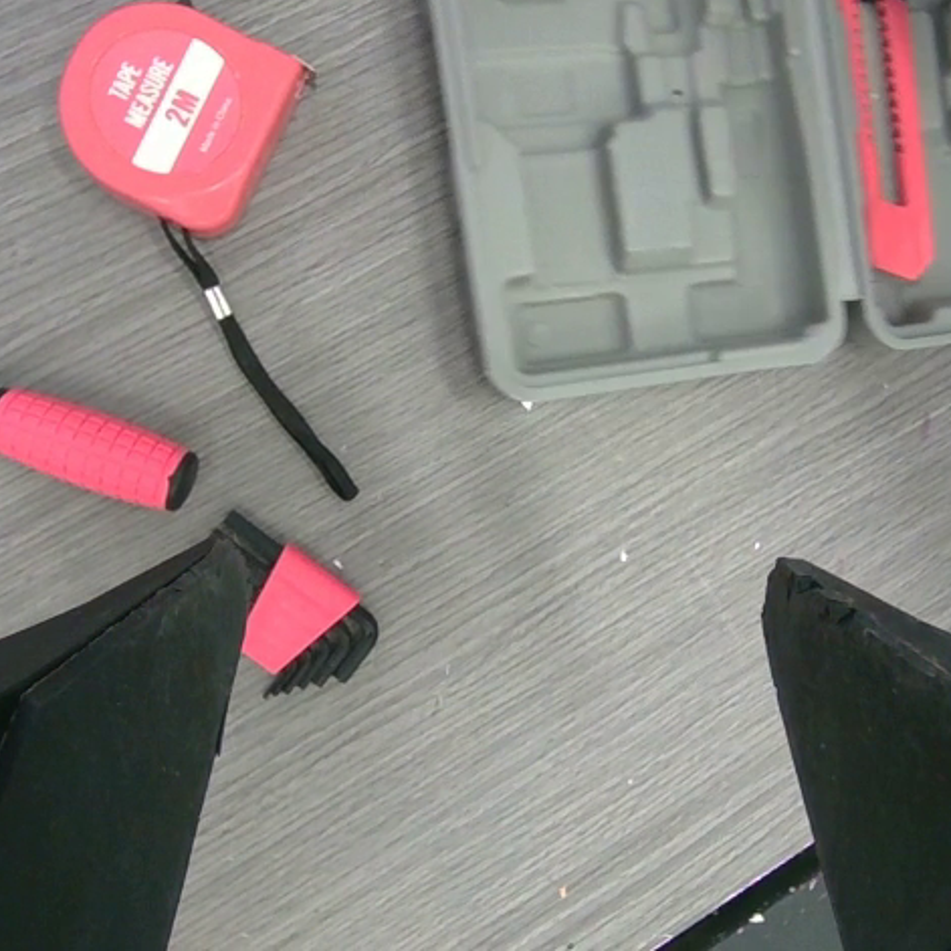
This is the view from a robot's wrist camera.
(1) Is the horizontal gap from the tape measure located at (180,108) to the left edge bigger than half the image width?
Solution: No.
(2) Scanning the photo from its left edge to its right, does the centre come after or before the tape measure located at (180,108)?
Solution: After.
